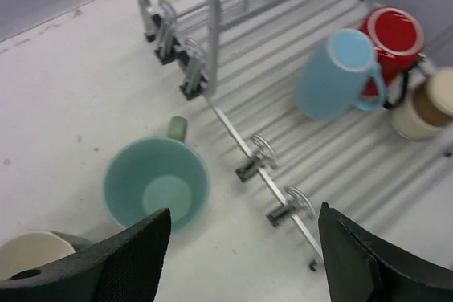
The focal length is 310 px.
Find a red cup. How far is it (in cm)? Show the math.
Pixel: (397, 36)
Endpoints: (380, 7), (409, 68)
Size in pixels = sqrt((409 - 380)^2 + (68 - 7)^2) = 68 px
Real size ≈ 8.5 cm
Distance from the camera = focal length * real size / size in pixels = 310 * 8.5 / 68 = 38.8 cm
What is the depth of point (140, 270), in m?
0.115
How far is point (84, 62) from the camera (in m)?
0.447
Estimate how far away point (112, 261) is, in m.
0.093
